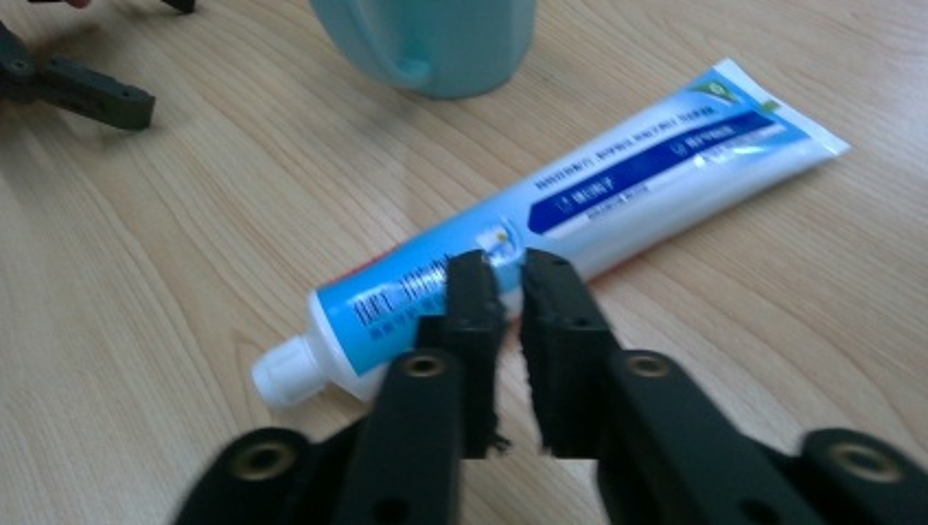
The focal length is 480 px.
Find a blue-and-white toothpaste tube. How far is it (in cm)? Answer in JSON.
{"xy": [570, 230], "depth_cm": 14.4}
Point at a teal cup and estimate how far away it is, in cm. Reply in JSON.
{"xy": [438, 44], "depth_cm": 18.8}
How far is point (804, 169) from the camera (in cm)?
17.5
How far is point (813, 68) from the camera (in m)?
0.198
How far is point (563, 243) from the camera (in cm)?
14.3
